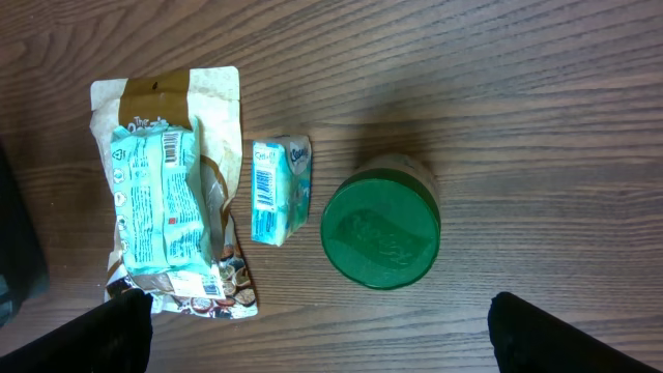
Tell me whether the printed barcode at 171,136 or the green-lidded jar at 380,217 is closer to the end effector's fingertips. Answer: the green-lidded jar
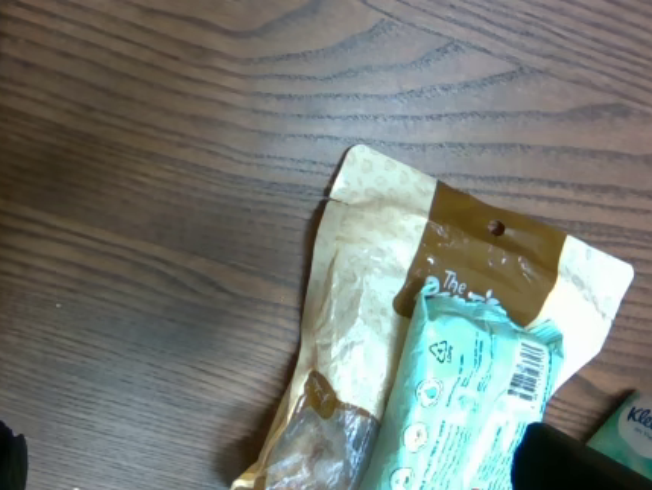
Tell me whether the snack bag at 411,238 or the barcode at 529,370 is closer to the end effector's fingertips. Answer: the snack bag
